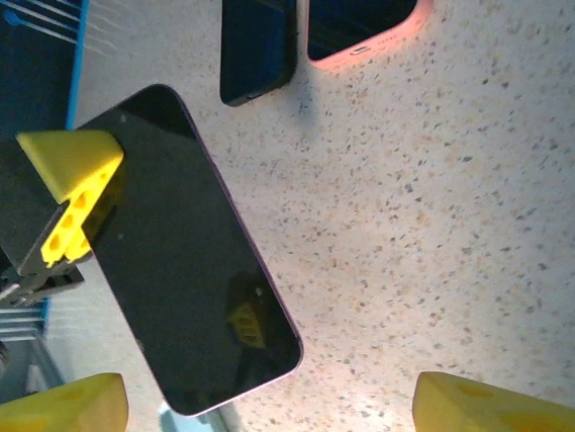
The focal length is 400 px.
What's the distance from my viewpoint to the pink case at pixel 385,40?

It's roughly 19.6 centimeters from the lens.

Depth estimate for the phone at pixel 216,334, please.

Roughly 17.7 centimeters.

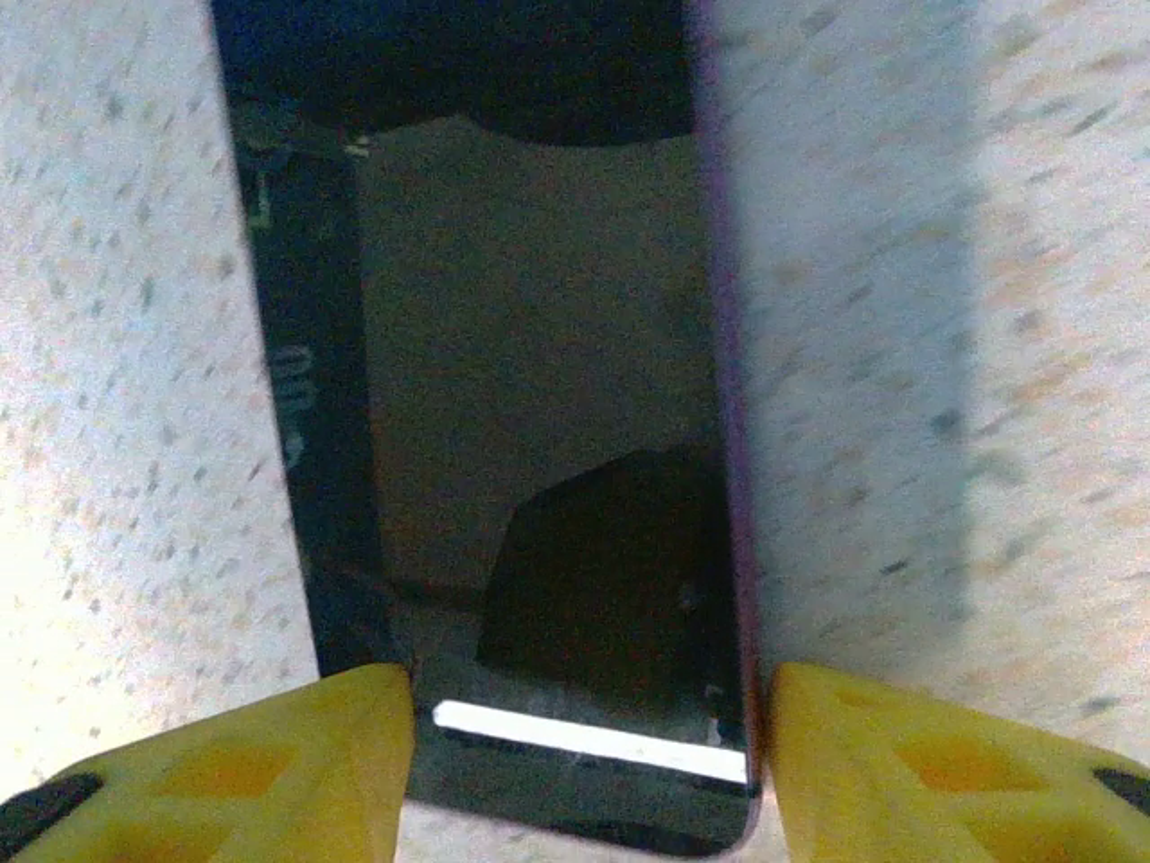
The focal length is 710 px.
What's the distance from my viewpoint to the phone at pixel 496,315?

It's roughly 9.8 centimeters from the lens.

